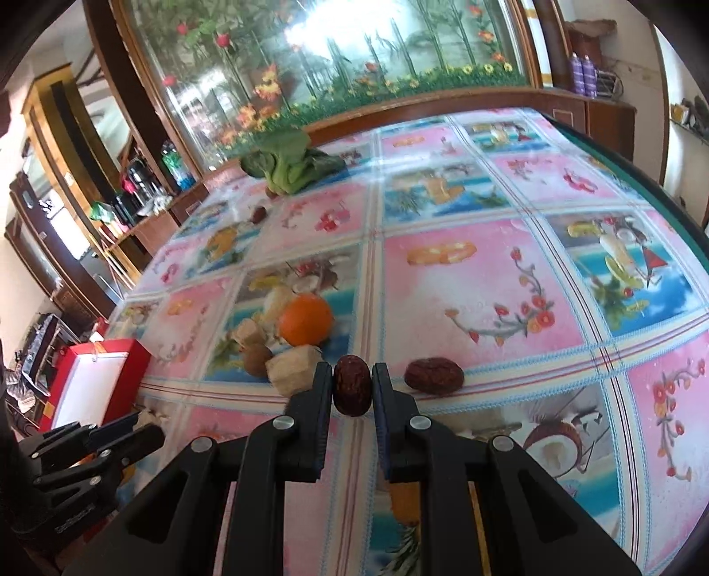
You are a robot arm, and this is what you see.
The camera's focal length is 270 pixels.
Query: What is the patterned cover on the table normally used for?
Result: Protecting and decorating a table
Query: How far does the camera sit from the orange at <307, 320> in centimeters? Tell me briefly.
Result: The orange at <307, 320> appears at a camera distance of 15.9 centimeters.
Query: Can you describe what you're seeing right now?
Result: My gripper is holding a dark reddish-brown, wrinkled oval item above a table with a colorful patterned cover, with some produce on it and a mirror-like panel behind.
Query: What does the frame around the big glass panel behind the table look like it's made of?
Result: It looks like it's made of wood.
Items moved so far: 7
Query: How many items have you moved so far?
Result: I have moved 7 items so far.
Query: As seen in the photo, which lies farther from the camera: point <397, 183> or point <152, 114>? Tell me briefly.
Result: Comparing point <397, 183> with point <152, 114>, the object at greater depth is point <152, 114>.
